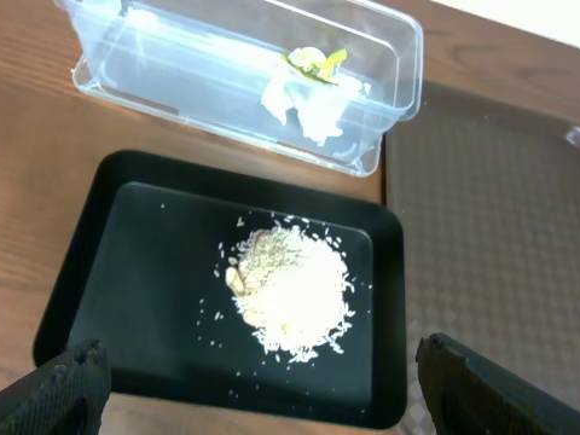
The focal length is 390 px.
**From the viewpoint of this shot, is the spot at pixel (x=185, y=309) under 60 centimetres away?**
Yes.

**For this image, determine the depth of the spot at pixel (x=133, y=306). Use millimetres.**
Roughly 310 millimetres from the viewpoint.

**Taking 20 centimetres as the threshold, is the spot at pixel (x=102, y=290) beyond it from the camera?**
Yes.

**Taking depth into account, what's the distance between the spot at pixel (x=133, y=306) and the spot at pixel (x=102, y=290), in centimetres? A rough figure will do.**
Estimated: 3 centimetres.

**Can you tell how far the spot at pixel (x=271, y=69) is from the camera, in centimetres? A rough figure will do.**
Around 32 centimetres.

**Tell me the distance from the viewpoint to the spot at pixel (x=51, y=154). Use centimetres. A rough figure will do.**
Depth: 35 centimetres.

